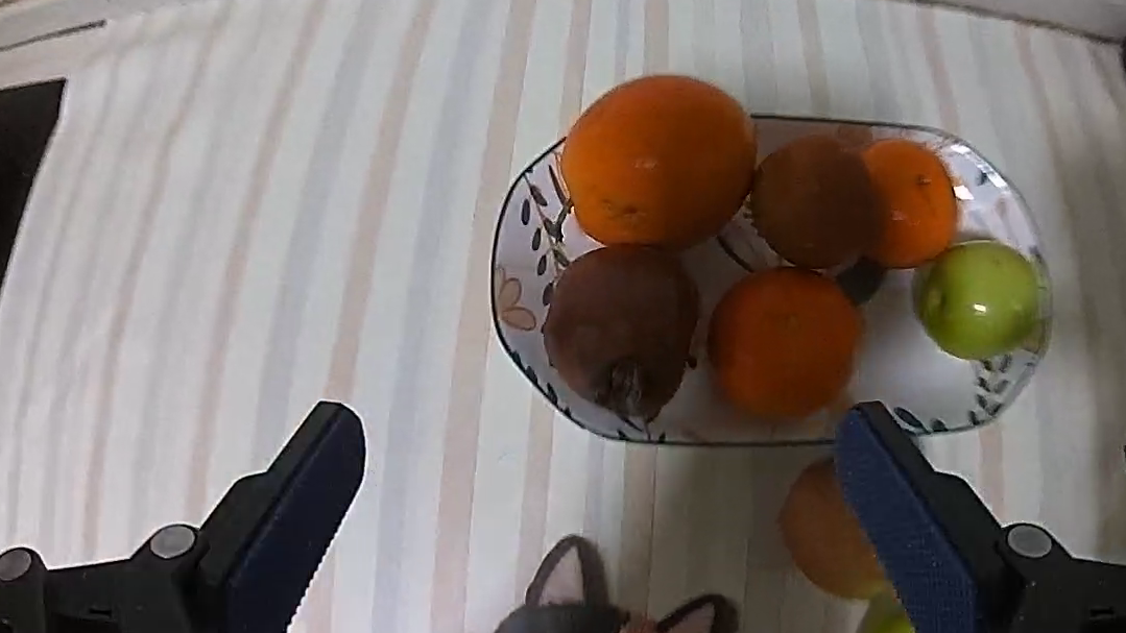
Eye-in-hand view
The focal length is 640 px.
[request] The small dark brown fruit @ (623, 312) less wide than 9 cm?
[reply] Yes
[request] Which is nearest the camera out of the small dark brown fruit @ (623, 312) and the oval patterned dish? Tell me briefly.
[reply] Should be the small dark brown fruit.
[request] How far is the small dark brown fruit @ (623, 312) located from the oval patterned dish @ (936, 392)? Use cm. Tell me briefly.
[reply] Roughly 16.2 cm in a straight line.
